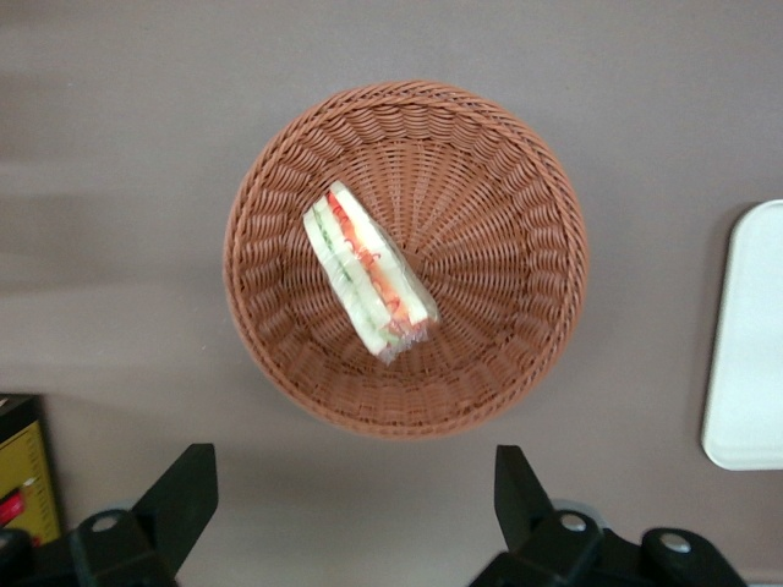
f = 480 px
Prompt: Give the distance from the end effector fingertips to the sandwich at (367, 272).
Options: 2 centimeters | 19 centimeters | 4 centimeters | 9 centimeters
Response: 19 centimeters

